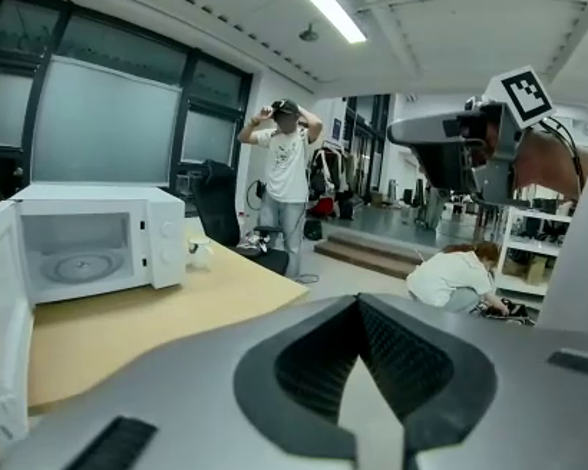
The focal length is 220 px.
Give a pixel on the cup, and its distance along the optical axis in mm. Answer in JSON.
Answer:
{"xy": [197, 247], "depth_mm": 817}

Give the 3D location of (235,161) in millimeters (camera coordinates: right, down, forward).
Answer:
(-931, -1100, 3290)

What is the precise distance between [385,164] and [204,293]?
6330 millimetres

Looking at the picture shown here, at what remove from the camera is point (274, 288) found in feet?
2.438

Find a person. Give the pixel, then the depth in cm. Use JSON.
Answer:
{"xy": [281, 186], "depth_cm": 185.3}

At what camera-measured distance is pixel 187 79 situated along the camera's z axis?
93.46 inches

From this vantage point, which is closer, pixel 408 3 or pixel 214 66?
pixel 408 3

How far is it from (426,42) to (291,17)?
164.6cm

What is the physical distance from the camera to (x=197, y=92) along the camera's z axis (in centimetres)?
258.4

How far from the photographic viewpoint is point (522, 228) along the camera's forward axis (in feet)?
7.202

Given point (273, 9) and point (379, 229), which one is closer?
point (273, 9)

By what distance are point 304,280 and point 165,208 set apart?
79.23 inches

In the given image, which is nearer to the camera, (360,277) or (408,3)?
(408,3)

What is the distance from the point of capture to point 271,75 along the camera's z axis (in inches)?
111.30

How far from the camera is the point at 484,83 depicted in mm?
1646

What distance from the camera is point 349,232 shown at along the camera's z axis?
3648 mm

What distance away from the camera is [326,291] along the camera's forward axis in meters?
2.279

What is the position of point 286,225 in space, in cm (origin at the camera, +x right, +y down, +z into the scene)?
(-7.3, -8.3, 201.6)

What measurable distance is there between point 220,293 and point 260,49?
3.257 meters
